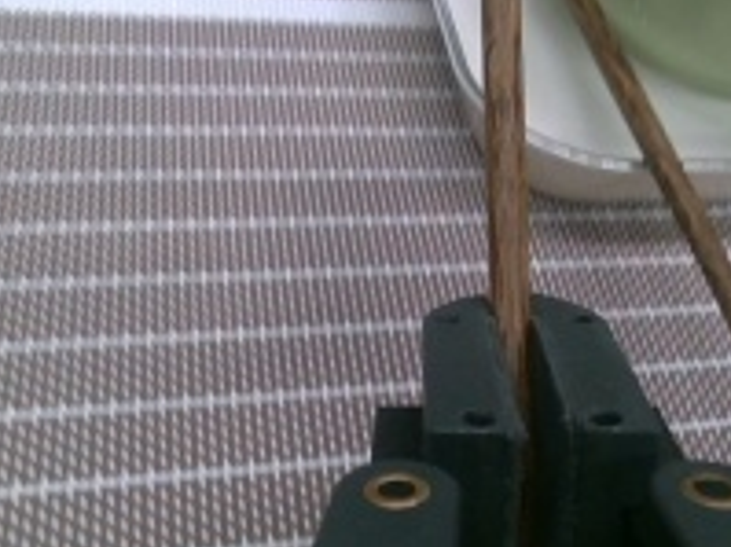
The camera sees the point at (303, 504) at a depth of 13 cm.
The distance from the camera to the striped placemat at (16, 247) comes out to 15 cm.
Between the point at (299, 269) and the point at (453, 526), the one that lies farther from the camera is the point at (299, 269).
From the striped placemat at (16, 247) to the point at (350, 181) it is 6 cm.
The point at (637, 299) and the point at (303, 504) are 8 cm apart.
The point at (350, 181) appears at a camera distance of 17 cm.
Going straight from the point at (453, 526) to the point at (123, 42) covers 15 cm.
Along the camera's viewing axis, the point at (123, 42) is 18 cm out.
